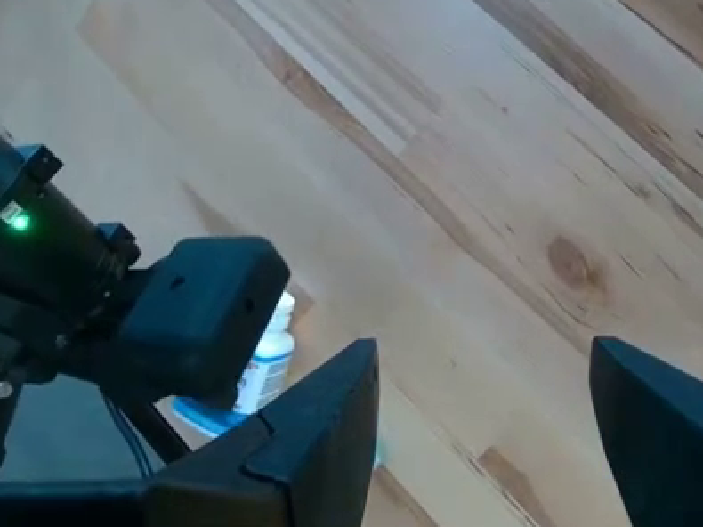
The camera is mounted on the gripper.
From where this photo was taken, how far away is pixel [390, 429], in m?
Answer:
0.325 metres, roughly.
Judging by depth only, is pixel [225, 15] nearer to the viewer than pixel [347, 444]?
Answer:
No
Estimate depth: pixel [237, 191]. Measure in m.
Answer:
I'd estimate 0.359 metres.
